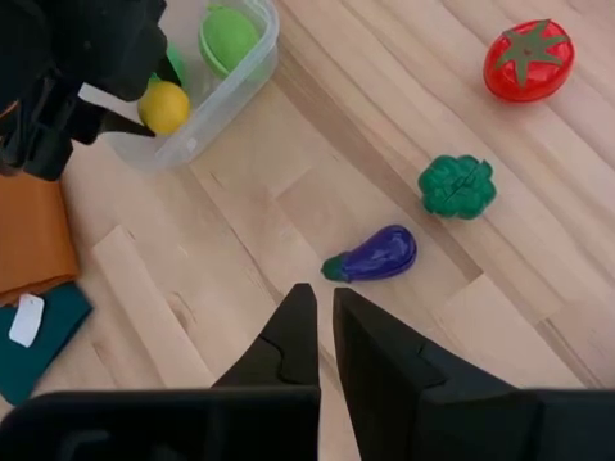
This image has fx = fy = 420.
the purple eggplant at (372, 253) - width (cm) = 2.8
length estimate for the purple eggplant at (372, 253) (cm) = 6.5
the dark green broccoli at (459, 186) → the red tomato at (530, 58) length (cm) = 9.9
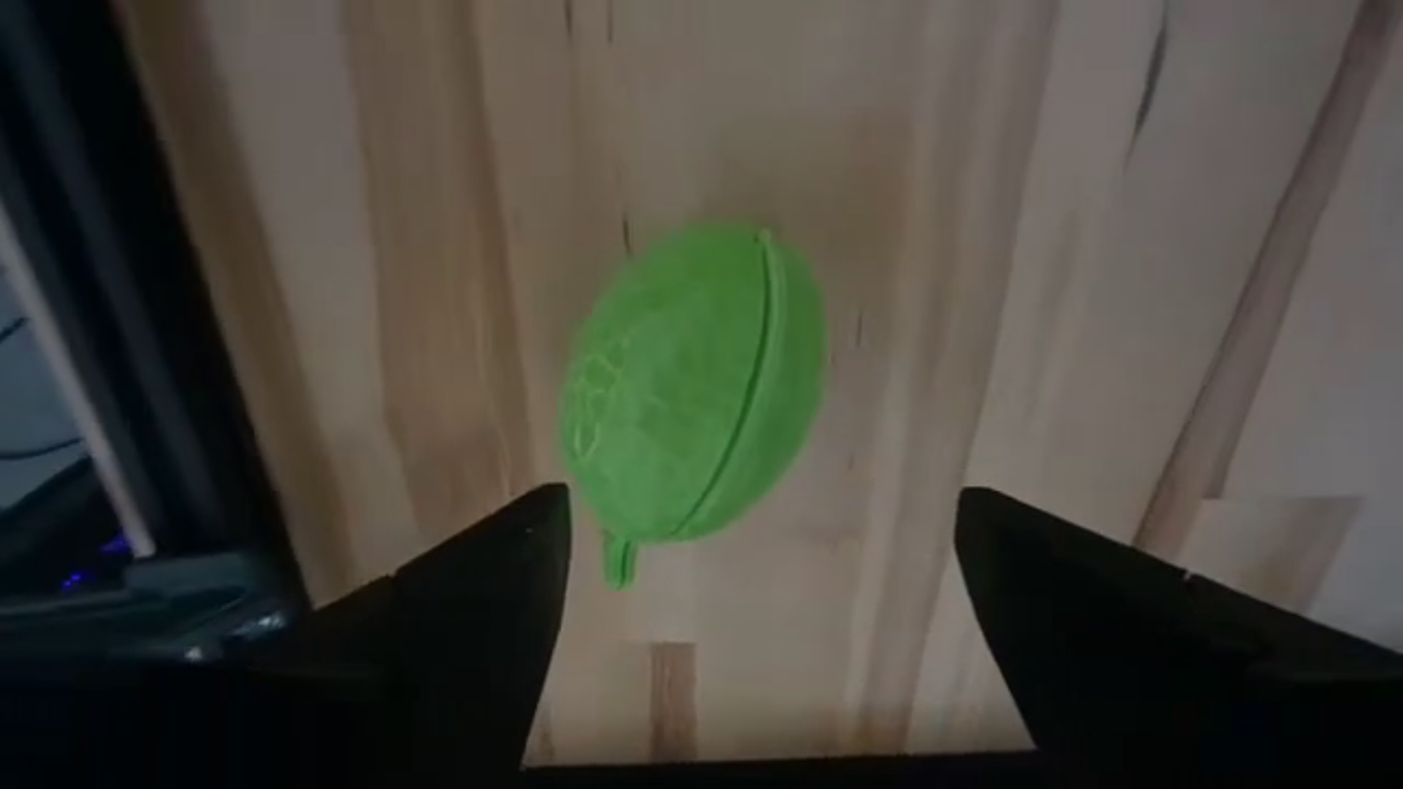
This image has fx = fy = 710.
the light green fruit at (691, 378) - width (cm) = 5.7
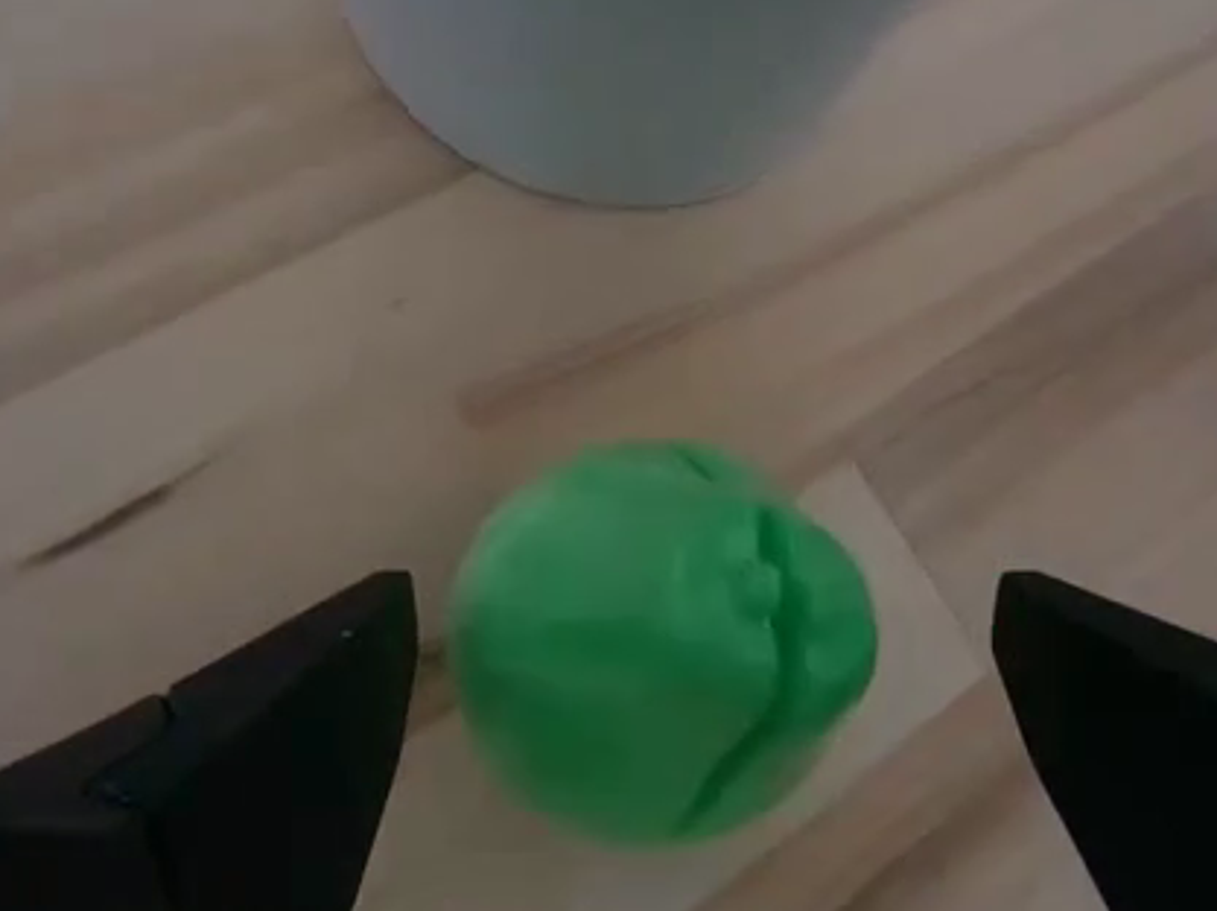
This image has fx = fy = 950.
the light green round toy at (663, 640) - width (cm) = 4.7
